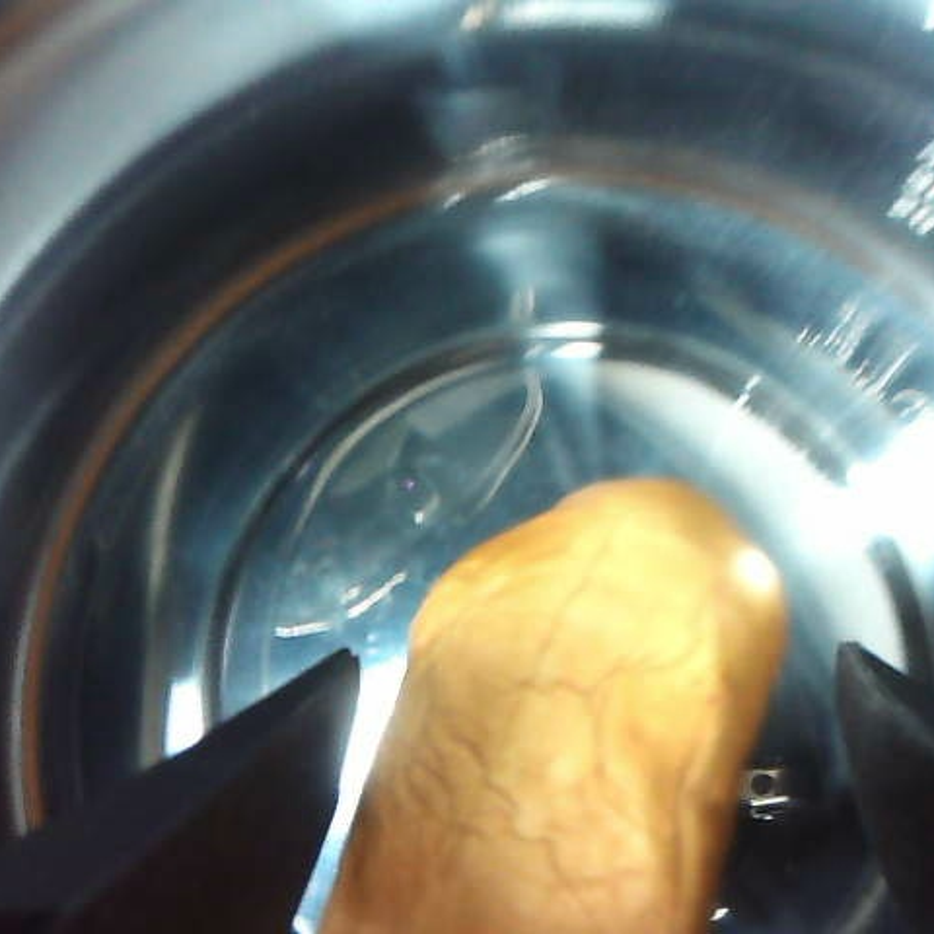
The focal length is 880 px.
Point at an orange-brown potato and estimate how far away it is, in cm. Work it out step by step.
Location: (596, 650)
Endpoints: (406, 680), (737, 773)
Apparent span = √((737 − 406)² + (773 − 680)²) = 344 px
True span ≈ 4.0 cm
Distance from the camera = focal length × true span ÷ apparent span = 880 × 4.0 ÷ 344 = 10.2 cm
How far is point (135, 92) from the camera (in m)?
0.122
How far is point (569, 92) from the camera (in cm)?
13.6
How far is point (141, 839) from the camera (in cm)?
7.7
